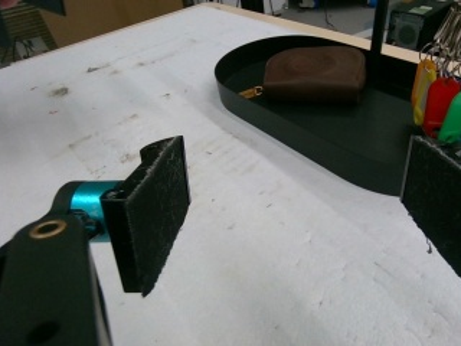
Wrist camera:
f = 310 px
What's the actual width across the brown pouch in mm? Roughly is fine.

102 millimeters

what depth is the brown pouch at
(Unit: mm) Roughly is fine.

319 millimeters

